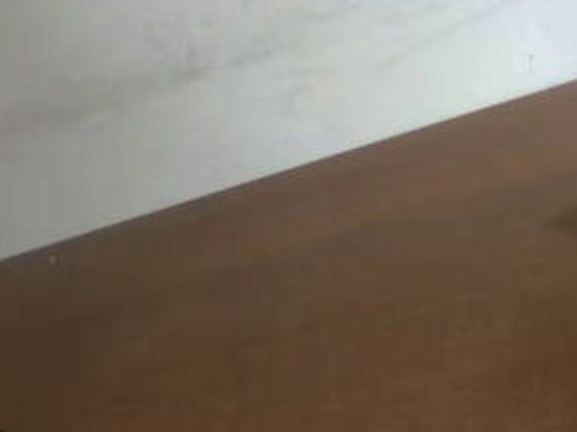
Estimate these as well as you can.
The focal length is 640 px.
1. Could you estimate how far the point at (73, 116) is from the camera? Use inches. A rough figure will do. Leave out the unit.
25
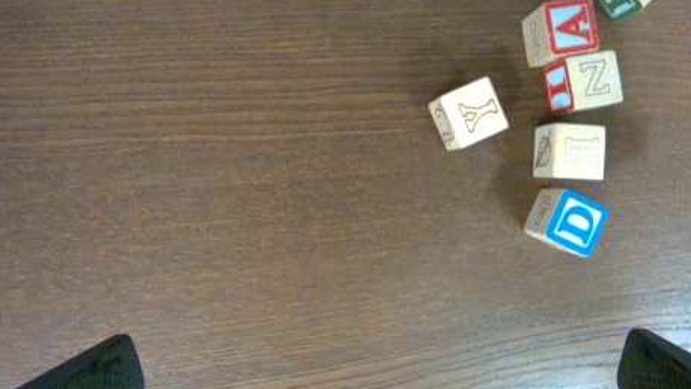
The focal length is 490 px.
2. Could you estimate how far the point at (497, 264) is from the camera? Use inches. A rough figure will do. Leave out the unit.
12
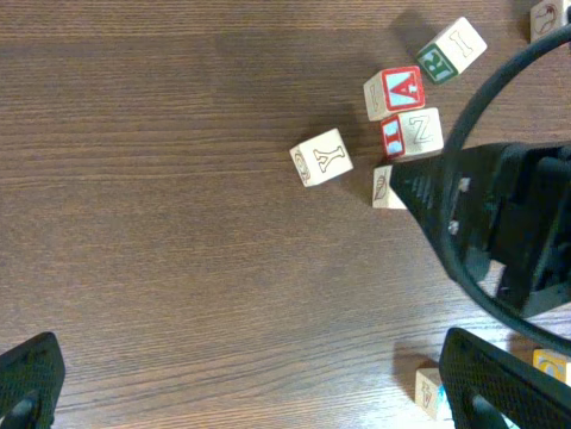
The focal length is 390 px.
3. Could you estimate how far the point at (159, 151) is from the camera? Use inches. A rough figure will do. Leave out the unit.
11
